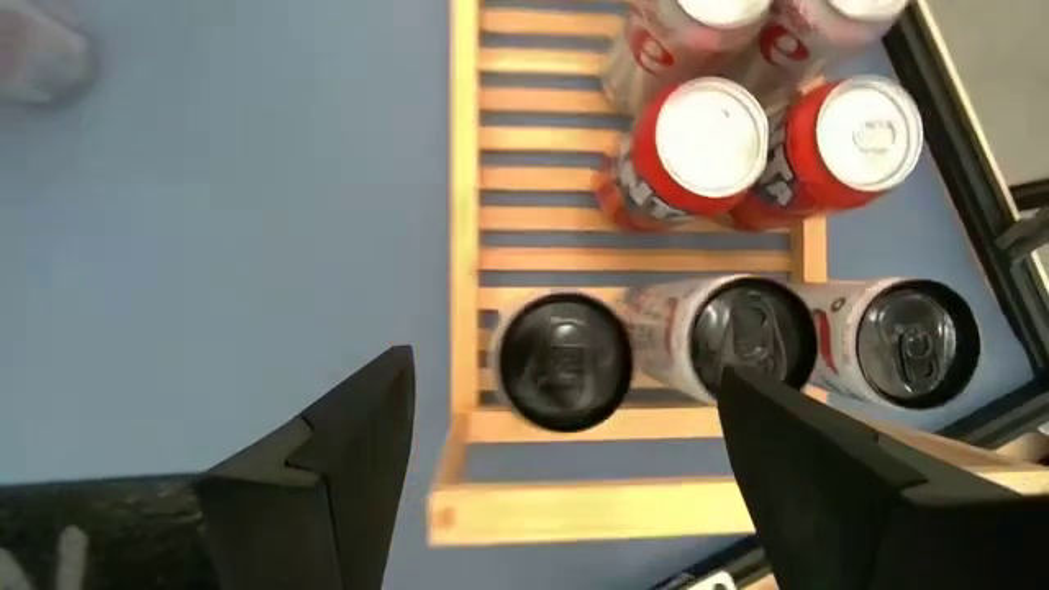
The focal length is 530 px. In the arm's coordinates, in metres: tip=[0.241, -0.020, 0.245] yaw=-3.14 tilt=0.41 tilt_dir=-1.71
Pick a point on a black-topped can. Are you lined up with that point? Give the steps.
Black-topped can: at (563, 359)
Spot straight below the gripper: (542, 357)
Offset right in the image: about 0.008 m
Offset up in the image: about -0.001 m
Image right, in the arm's axes = (cos(yaw), sin(yaw)) = (cos(-3.14), sin(-3.14)) = (-1.000, -0.002)
Image up, in the arm's axes = (-sin(yaw), cos(yaw)) = (0.002, -1.000)
Move = offset right * image right + offset up * image up = 0.008 * (-1.000, -0.002) + (-0.001) * (0.002, -1.000) = (-0.008, 0.001) m
Goal = tip + move = (0.241, -0.020) + (-0.008, 0.001) = (0.233, -0.019) m
Distance to move = sqrt((-0.008)^2 + 0.001^2) = 0.008 m
Lined up (within 0.02 m)? 0.008 < 0.02, so yes
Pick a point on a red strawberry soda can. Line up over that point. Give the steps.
Red strawberry soda can: at (846, 138)
Spot straight below the gripper: (542, 357)
Offset right in the image: about 0.136 m
Offset up in the image: about 0.097 m
Image right, in the arm's axes = (cos(yaw), sin(yaw)) = (cos(-3.14), sin(-3.14)) = (-1.000, -0.002)
Image up, in the arm's axes = (-sin(yaw), cos(yaw)) = (0.002, -1.000)
Move = offset right * image right + offset up * image up = 0.136 * (-1.000, -0.002) + 0.097 * (0.002, -1.000) = (-0.136, -0.097) m
Goal = tip + move = (0.241, -0.020) + (-0.136, -0.097) = (0.105, -0.117) m
Distance to move = sqrt((-0.136)^2 + (-0.097)^2) = 0.167 m
Lined up already (within 0.02 m)? 0.167 >= 0.02, so no
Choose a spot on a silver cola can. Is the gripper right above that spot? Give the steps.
Silver cola can: at (682, 35)
Spot straight below the gripper: (542, 357)
Offset right in the image: about 0.071 m
Offset up in the image: about 0.158 m
Image right, in the arm's axes = (cos(yaw), sin(yaw)) = (cos(-3.14), sin(-3.14)) = (-1.000, -0.002)
Image up, in the arm's axes = (-sin(yaw), cos(yaw)) = (0.002, -1.000)
Move = offset right * image right + offset up * image up = 0.071 * (-1.000, -0.002) + 0.158 * (0.002, -1.000) = (-0.071, -0.158) m
Goal = tip + move = (0.241, -0.020) + (-0.071, -0.158) = (0.170, -0.178) m
Distance to move = sqrt((-0.071)^2 + (-0.158)^2) = 0.173 m
Lined up (within 0.02 m)? 0.173 >= 0.02, so no
